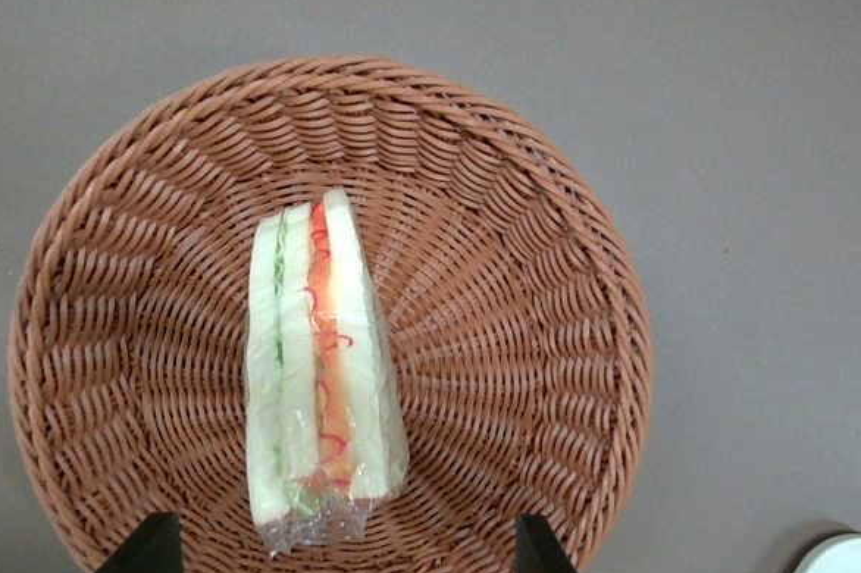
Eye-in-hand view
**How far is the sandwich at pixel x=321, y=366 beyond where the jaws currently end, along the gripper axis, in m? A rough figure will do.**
~0.05 m

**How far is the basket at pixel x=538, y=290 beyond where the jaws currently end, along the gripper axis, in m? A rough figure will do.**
~0.14 m

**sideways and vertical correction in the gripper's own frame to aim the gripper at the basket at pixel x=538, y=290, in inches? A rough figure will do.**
3 in to the right / 2 in up

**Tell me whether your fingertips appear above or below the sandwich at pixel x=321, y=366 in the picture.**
Below

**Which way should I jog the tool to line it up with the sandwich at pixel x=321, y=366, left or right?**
Left

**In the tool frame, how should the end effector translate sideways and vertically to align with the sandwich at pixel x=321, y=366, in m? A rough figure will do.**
0.01 m to the left / 0.04 m up

